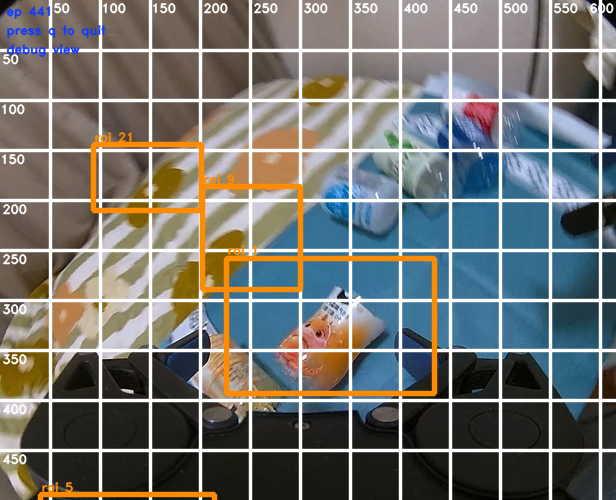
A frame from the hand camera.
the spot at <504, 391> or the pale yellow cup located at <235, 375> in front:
The spot at <504, 391>
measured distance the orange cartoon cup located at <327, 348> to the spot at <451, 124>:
30.1 centimetres
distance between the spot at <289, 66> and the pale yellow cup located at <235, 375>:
146.1 centimetres
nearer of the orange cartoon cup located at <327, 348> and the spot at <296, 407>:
The orange cartoon cup located at <327, 348>
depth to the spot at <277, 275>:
33.3 centimetres
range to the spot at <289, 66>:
119.1 centimetres
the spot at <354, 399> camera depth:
23.7 centimetres
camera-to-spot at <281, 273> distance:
33.3 centimetres
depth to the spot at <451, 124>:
29.0 centimetres
